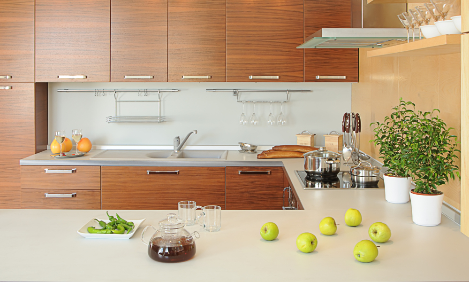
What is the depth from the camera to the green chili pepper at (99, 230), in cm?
148.7
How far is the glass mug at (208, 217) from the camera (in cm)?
157.9
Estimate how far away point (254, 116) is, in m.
3.92
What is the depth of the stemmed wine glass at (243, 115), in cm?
388.9
